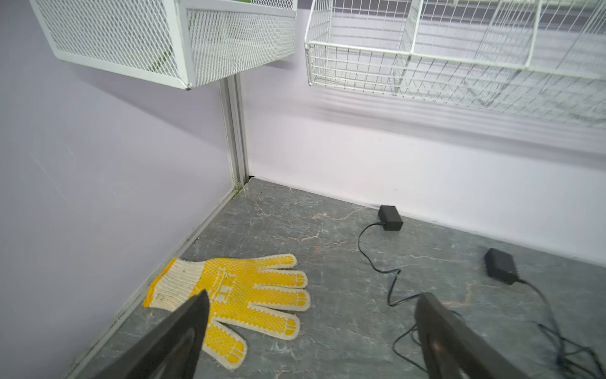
Compared with the jaws, the yellow glove at <245, 285> is off to the left.
Looking down the gripper's axis, the fingertips are behind the yellow glove at <245, 285> by 18 centimetres.
